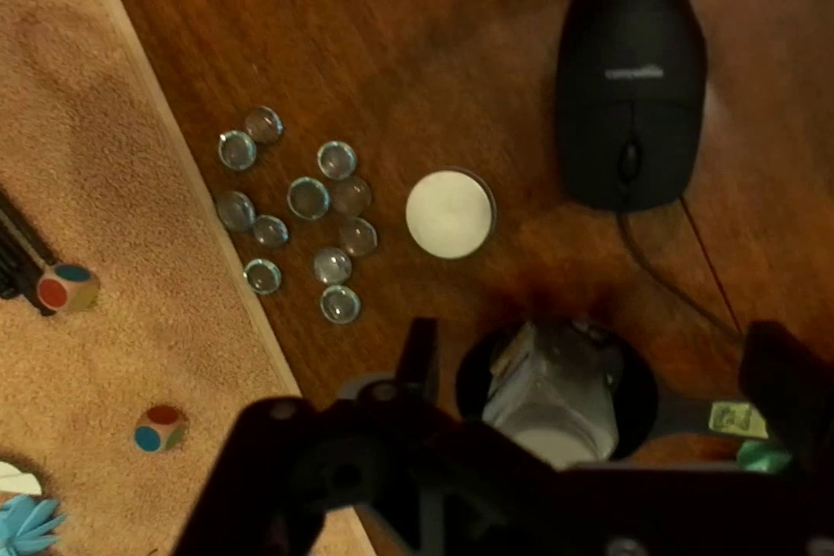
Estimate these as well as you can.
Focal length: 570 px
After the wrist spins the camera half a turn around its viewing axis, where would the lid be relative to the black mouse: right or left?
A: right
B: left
A
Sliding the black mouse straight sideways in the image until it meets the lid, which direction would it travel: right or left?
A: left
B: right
A
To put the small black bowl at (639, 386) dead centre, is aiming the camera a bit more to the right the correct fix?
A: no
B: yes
B
